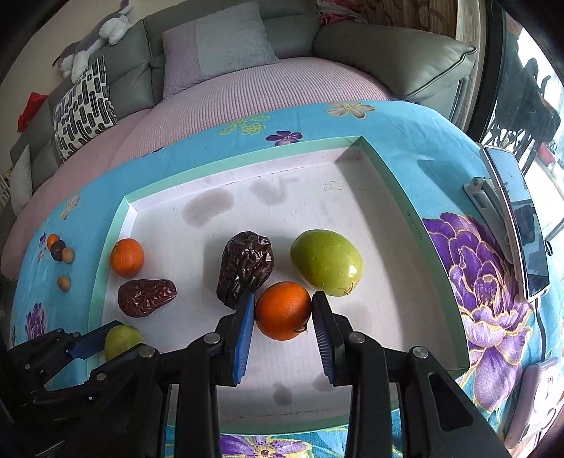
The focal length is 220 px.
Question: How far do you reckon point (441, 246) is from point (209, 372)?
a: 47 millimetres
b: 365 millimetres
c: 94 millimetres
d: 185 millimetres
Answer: d

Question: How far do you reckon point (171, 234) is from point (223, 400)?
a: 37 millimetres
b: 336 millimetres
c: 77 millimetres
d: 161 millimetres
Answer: d

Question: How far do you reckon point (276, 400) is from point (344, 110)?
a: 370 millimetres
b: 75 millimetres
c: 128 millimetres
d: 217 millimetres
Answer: a

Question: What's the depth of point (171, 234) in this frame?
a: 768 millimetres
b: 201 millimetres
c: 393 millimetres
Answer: b

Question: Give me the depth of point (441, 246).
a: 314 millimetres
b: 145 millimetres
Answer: b

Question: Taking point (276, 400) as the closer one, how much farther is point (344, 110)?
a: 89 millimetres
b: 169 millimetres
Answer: b

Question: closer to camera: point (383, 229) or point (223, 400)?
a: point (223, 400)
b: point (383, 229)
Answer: a

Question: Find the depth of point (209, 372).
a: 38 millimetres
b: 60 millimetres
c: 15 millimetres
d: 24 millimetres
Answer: b

